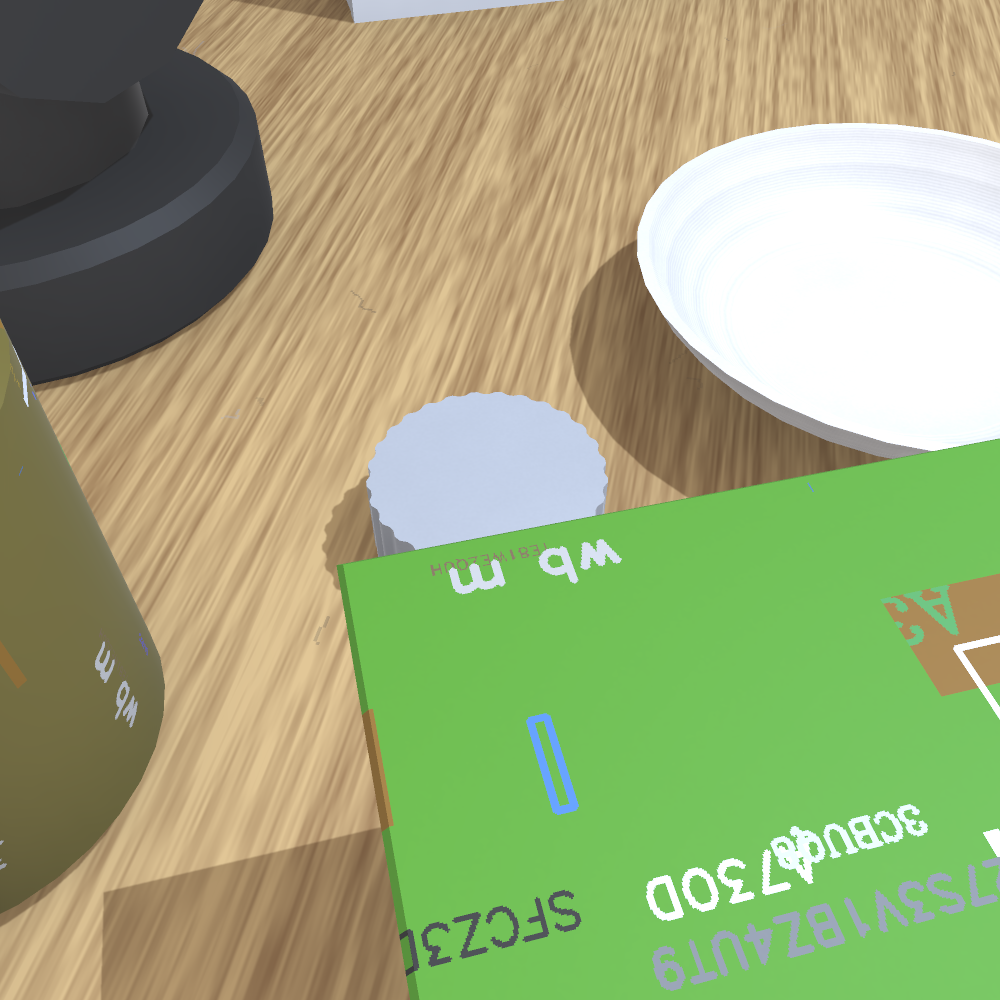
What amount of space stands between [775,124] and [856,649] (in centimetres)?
28.3

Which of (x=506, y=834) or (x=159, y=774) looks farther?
(x=159, y=774)

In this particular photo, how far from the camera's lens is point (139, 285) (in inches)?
9.56

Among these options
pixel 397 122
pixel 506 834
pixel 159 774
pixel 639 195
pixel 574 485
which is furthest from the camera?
pixel 397 122

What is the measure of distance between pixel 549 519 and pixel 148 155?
0.16 meters

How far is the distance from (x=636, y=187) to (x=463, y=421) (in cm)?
14.1

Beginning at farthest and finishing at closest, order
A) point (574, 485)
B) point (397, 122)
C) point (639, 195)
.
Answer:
point (397, 122)
point (639, 195)
point (574, 485)

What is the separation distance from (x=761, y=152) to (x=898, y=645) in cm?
20.9

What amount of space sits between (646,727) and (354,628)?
3.4 cm

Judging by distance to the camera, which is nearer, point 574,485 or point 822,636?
point 822,636

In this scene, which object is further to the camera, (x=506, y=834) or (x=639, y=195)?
(x=639, y=195)

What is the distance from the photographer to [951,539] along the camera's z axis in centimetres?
11.7

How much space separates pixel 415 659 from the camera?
0.11m

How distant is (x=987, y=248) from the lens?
0.897 feet

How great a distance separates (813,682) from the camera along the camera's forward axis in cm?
10.4

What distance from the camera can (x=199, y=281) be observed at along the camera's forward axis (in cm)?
25.7

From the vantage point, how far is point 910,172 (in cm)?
28.2

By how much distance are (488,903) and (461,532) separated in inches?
4.21

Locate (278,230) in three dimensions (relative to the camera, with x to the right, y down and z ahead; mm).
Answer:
(-68, -83, 298)

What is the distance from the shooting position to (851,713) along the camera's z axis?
102 mm

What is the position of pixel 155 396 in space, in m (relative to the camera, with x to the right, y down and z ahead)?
(-0.088, -0.026, 0.247)

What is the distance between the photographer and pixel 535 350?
25.9 centimetres

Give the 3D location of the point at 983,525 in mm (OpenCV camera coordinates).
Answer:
(59, 3, 119)
